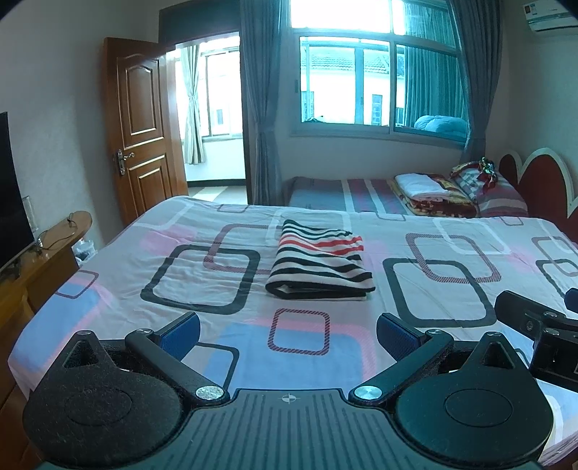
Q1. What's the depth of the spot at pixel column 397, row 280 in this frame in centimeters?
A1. 60.1

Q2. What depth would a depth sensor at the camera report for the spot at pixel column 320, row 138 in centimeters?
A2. 212.6

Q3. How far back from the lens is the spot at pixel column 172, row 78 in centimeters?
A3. 201.6

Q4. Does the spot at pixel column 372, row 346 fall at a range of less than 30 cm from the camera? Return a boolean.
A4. False

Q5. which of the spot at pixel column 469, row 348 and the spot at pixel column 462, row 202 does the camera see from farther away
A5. spot at pixel column 462, row 202

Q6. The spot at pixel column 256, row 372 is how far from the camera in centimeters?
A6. 40.2

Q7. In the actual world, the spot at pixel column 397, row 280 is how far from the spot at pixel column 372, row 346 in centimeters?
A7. 21.6

